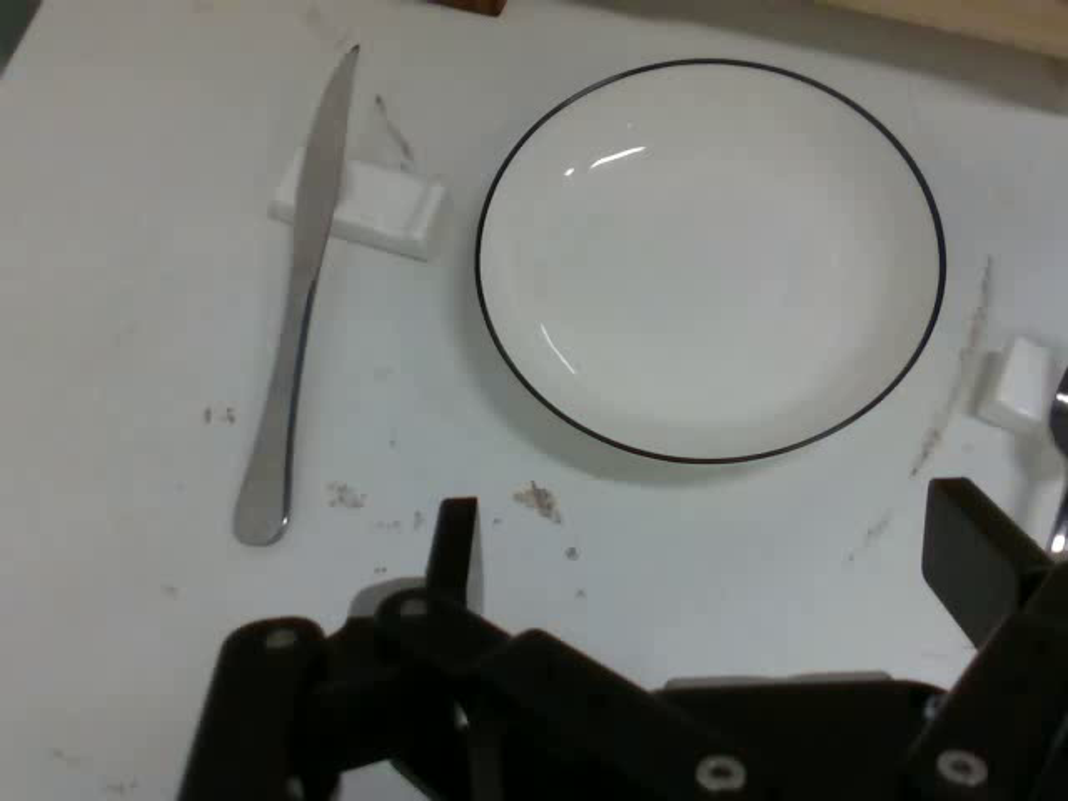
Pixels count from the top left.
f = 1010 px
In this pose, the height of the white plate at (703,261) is 3.4 centimeters.
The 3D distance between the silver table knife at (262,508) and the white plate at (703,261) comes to 20.8 centimeters.
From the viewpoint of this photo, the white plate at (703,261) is 42.9 centimeters away.
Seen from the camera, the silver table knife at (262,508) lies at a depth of 40.3 centimeters.
